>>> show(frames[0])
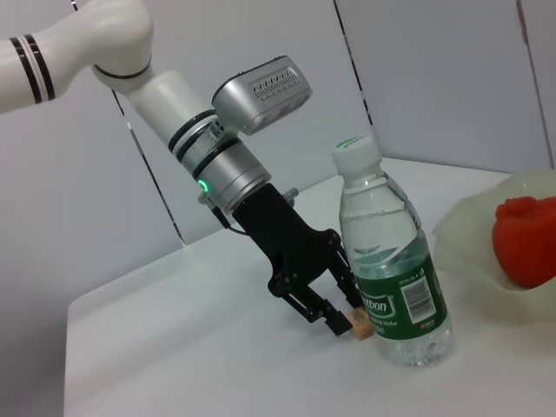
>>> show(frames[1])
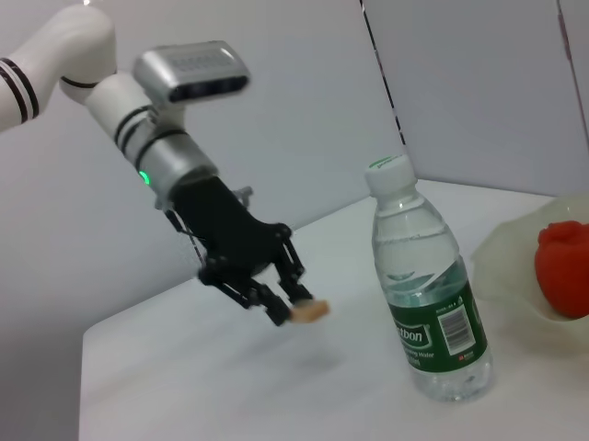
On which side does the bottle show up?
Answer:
right
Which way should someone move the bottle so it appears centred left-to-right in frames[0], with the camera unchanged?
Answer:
left
